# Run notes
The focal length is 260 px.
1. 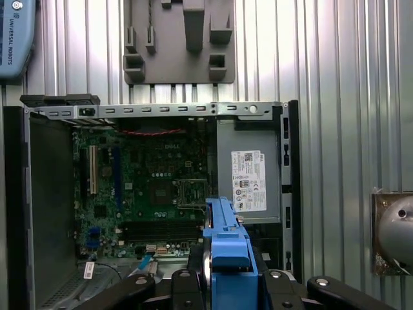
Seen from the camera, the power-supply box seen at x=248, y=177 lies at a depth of 32.6 cm.
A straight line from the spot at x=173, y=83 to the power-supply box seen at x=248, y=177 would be 25.1 cm long.
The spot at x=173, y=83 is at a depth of 47.6 cm.
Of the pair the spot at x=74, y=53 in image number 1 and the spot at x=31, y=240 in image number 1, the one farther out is the spot at x=74, y=53 in image number 1.
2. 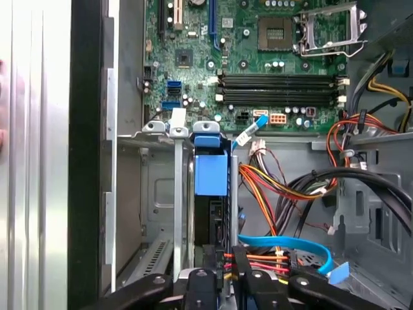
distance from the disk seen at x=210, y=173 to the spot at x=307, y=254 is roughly 21.9 cm
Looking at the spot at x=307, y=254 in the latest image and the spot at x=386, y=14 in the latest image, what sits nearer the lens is the spot at x=386, y=14 in the latest image.
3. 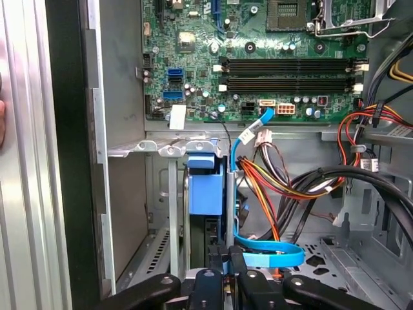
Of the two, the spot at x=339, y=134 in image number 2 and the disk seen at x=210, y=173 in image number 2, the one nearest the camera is the disk seen at x=210, y=173 in image number 2.
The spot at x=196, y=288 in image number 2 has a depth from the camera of 9.7 cm.
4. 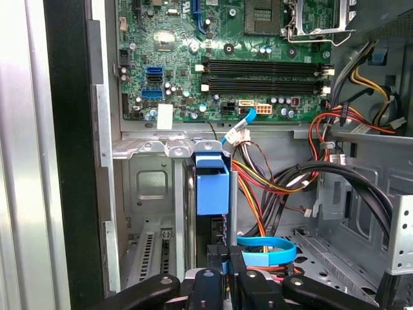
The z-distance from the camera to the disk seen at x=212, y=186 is 16.2 cm.
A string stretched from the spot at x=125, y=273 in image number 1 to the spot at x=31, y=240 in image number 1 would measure 18.0 cm.
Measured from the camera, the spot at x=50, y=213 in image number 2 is 32.5 cm away.
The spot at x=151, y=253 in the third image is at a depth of 25.9 cm.
